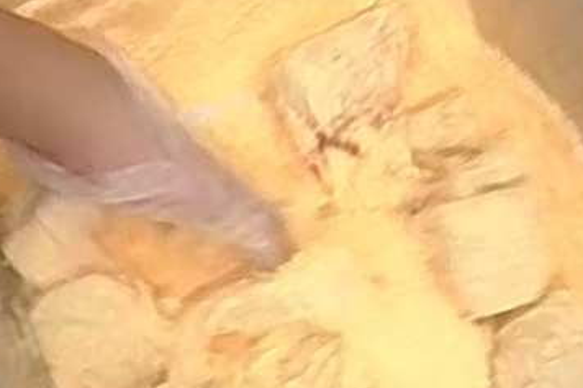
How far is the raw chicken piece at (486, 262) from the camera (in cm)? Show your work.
Endpoints: (465, 197), (511, 313)
Real size ~ 5.9 cm
Size in the image = sqrt((511 - 465)**2 + (313 - 197)**2) = 125 px
Focal length ~ 970 px
Depth = focal length * real size / size in the image = 970 * 5.9 / 125 = 45.8 cm
